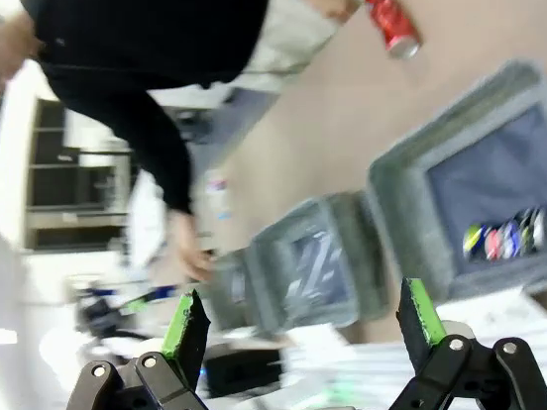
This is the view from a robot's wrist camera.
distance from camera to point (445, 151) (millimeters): 461
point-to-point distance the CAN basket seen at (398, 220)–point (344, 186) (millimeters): 200
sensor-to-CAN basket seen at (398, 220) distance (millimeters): 491
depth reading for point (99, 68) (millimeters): 632
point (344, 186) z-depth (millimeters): 678
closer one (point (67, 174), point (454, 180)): point (454, 180)
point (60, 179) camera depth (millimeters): 5302
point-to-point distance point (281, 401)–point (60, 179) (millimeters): 5748
